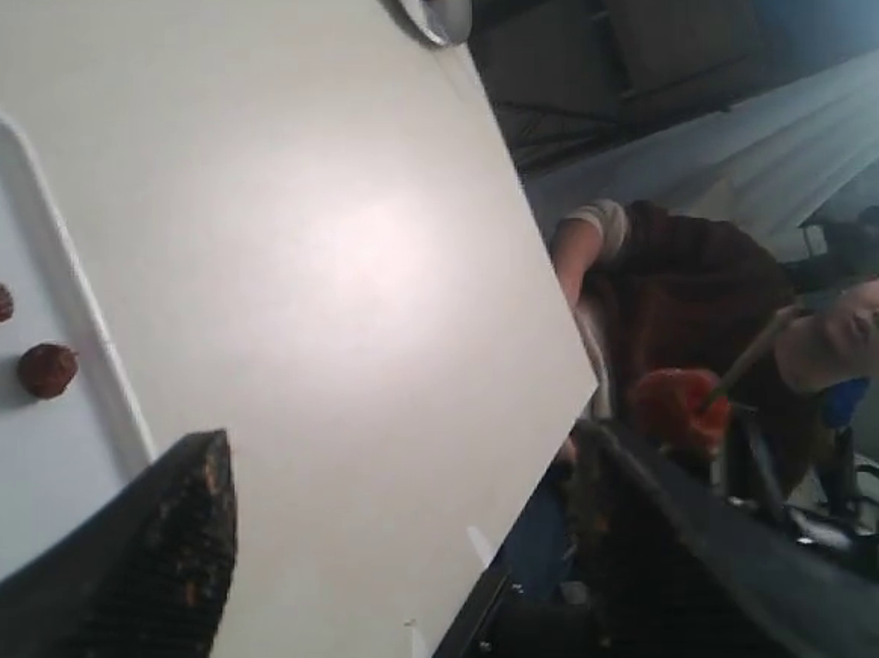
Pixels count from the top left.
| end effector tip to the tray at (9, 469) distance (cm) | 32 |
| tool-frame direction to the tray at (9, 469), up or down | down |
